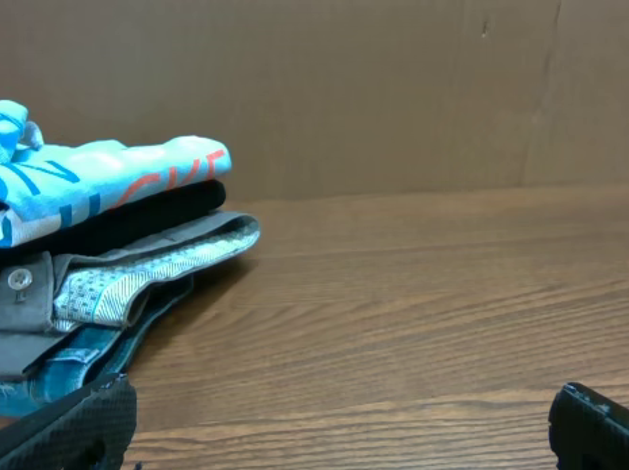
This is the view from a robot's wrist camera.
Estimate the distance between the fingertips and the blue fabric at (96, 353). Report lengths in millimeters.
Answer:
257 mm, roughly.
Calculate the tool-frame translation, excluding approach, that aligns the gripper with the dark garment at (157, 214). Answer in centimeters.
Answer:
Move the gripper 15.7 cm left and 6.6 cm down.
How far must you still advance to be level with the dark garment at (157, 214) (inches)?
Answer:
It's 10.5 in.
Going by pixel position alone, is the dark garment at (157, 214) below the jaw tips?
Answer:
No.
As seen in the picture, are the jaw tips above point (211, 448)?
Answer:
Yes.
